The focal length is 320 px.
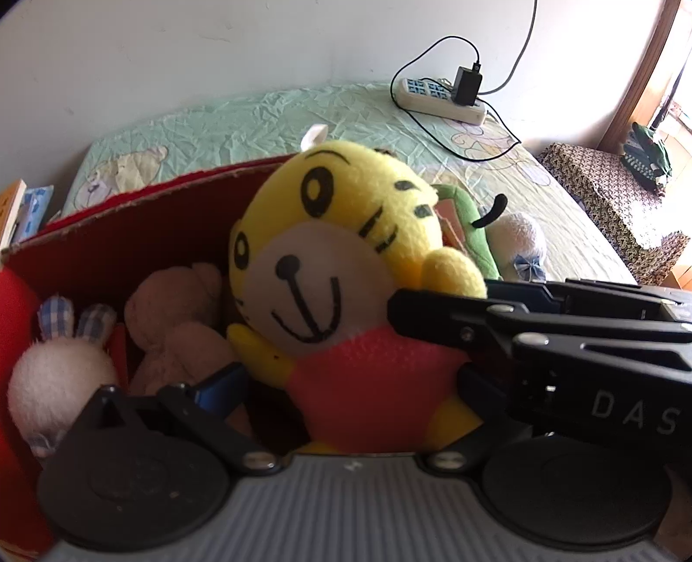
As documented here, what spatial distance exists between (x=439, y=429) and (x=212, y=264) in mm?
171

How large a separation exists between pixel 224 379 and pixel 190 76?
538mm

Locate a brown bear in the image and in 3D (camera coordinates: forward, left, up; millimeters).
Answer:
[176,320], at (160, 93, -21)

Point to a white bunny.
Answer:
(58, 376)

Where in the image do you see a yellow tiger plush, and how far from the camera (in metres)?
[328, 259], 0.123 metres

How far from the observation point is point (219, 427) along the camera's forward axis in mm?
70

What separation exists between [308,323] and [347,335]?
0.016 meters

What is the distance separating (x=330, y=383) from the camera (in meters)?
0.133

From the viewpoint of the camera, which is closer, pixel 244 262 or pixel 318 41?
pixel 244 262

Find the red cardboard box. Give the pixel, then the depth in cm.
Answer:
[128,224], 16.2 cm

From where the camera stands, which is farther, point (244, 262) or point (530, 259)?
point (530, 259)

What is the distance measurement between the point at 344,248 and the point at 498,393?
7.5 centimetres

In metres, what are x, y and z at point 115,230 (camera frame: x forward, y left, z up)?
(0.160, 0.141, 0.031)

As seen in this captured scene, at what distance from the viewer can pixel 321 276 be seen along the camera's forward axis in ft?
0.409

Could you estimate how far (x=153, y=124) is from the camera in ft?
1.424

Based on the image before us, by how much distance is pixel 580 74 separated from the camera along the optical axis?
64.7cm

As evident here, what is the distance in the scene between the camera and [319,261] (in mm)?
124

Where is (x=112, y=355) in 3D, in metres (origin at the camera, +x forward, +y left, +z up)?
(0.175, 0.160, -0.050)

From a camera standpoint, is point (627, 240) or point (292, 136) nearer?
point (292, 136)

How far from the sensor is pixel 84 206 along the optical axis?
0.317 m

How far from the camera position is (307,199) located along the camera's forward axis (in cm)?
12.4
